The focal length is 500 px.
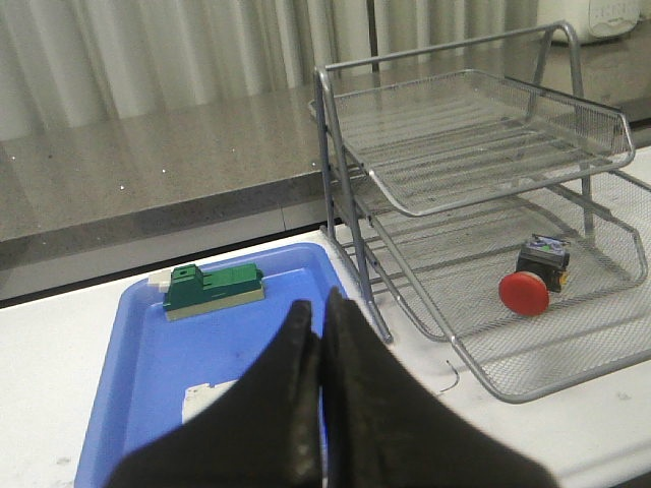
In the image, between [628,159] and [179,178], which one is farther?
[179,178]

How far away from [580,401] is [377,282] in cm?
24.9

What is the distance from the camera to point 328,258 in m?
0.633

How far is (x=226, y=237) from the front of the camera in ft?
2.442

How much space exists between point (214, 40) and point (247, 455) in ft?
4.075

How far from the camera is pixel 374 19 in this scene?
1.267 meters

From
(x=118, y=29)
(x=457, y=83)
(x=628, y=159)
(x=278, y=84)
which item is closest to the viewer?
(x=628, y=159)

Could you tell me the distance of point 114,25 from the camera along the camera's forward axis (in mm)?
1121

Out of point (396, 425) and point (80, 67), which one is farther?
point (80, 67)

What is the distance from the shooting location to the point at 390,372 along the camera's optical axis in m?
0.085

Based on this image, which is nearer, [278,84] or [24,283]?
[24,283]

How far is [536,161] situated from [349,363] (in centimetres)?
46.8

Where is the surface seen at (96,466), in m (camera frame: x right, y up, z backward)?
(-0.182, -0.194, -0.398)

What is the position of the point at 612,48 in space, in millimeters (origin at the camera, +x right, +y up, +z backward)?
(690, 417, -1211)

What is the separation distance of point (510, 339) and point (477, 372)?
0.181 m

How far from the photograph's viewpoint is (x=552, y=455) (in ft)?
1.256

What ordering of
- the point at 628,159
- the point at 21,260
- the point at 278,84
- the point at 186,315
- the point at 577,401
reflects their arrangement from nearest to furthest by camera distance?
the point at 577,401, the point at 628,159, the point at 186,315, the point at 21,260, the point at 278,84

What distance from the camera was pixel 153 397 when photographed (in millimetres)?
492

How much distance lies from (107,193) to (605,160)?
2.165 feet

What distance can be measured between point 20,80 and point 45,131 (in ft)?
0.394

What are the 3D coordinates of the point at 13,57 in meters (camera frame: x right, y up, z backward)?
(-0.685, 0.359, -1.100)

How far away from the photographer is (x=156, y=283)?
589 millimetres

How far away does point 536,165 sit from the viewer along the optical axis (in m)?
0.493
